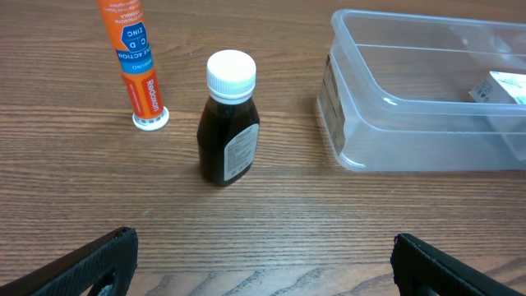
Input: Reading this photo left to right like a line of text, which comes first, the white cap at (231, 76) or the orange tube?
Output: the orange tube
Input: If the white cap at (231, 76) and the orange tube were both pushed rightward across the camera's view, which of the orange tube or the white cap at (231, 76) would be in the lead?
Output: the white cap
